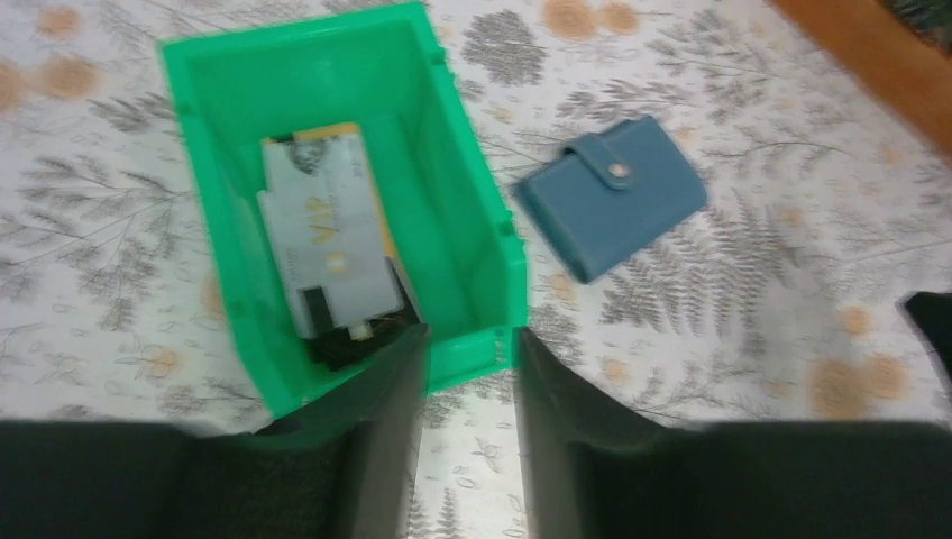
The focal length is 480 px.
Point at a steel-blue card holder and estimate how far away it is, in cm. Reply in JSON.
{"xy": [616, 193], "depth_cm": 29.2}
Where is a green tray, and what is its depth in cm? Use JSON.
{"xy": [345, 67], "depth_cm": 25.1}
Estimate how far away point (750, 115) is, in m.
0.36
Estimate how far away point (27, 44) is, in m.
0.27
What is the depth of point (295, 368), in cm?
21.6
